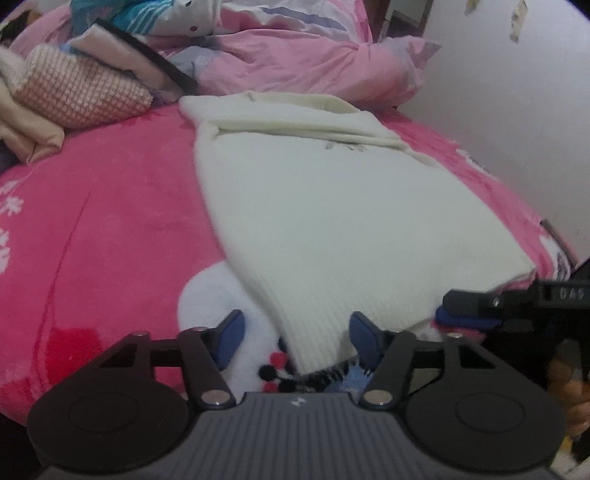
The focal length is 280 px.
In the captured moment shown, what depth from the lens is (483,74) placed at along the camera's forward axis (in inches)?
44.73

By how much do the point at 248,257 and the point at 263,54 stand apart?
25.26 inches

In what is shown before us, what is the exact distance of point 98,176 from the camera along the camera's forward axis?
23.2 centimetres

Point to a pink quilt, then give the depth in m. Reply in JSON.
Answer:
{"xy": [313, 55], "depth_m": 0.572}

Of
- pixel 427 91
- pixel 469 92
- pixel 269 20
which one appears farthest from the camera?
pixel 427 91

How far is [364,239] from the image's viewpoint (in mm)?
230

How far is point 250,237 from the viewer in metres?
0.199

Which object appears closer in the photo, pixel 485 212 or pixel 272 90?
pixel 485 212

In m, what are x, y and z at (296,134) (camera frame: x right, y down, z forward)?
(0.000, -0.191, 0.412)

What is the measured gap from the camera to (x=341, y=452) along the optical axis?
0.043 metres

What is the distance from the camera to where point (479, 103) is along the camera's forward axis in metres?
1.235

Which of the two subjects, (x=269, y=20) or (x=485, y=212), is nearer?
(x=485, y=212)

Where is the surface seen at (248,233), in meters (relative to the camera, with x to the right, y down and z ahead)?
(-0.036, -0.014, 0.201)

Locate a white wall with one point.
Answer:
(516, 92)

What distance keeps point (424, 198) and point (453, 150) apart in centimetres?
58.9

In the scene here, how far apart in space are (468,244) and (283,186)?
8.66 inches

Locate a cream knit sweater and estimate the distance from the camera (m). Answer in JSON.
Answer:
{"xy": [332, 214], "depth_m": 0.247}

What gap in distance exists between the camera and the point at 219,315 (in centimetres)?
15.7

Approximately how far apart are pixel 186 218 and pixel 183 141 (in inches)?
7.41

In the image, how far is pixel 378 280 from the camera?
0.640 ft

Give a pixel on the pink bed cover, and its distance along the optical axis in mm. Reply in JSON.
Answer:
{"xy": [103, 221], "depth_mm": 187}
